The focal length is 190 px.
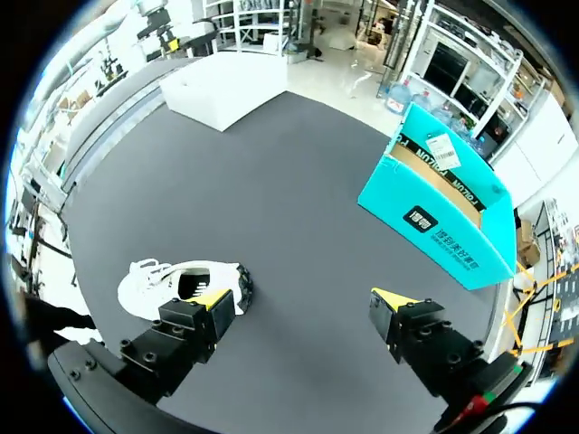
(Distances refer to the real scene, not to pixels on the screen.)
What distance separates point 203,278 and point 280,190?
9.31 inches

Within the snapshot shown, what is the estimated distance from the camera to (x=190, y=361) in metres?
0.05

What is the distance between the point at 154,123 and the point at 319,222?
0.72 m

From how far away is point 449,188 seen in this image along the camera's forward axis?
45.2 cm

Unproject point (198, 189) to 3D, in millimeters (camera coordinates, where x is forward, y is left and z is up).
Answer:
(384, 239, 76)

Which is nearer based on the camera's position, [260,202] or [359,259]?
[359,259]

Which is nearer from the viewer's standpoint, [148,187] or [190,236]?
[190,236]

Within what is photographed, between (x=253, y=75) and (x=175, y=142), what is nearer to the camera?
(x=253, y=75)

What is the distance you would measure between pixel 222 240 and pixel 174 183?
0.21 meters

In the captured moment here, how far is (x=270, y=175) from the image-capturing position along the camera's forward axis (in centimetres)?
41.1

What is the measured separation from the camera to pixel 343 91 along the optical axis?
2026mm

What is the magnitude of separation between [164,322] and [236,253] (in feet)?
0.92

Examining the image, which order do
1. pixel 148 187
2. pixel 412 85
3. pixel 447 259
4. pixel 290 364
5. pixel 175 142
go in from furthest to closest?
pixel 412 85, pixel 175 142, pixel 148 187, pixel 447 259, pixel 290 364

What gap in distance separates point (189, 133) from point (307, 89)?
2.11m

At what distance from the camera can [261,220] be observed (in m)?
0.37

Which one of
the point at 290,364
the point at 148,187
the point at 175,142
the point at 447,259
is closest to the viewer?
the point at 290,364

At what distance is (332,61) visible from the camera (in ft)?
8.39

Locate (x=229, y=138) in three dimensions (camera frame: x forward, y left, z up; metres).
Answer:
(0.454, 0.200, 0.228)

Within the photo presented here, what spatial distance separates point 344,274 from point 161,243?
385mm

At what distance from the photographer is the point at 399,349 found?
0.07 metres

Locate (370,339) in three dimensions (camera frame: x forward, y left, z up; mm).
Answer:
(290, -125, -218)

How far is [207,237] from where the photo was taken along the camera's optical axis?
13.49 inches

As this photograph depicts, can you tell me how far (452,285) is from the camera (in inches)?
13.36
